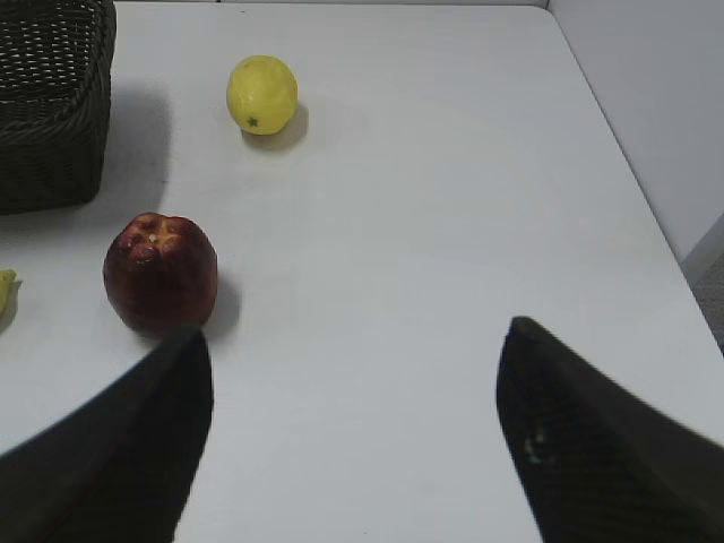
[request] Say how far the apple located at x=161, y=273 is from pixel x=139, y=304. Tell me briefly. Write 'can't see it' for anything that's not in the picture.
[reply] The straight-line distance between the apple located at x=161, y=273 and pixel x=139, y=304 is 2.6 cm.
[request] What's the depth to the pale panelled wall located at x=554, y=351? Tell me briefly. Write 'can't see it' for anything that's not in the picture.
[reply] can't see it
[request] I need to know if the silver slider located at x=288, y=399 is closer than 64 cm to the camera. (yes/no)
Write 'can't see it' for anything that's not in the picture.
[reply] can't see it
